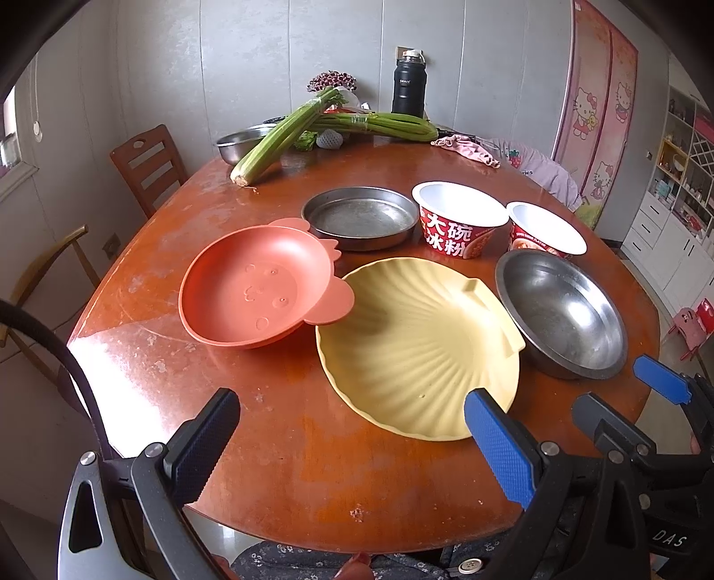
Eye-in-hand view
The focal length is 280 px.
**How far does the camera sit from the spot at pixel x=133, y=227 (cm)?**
98.3 centimetres.

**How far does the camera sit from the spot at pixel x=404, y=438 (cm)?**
15.4 centimetres.

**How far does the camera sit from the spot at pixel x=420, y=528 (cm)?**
11.4 centimetres.

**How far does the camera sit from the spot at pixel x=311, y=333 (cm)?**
20.8 centimetres.

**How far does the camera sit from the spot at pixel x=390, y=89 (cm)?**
92.3 centimetres.

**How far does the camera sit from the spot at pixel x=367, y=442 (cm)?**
15.3 centimetres.

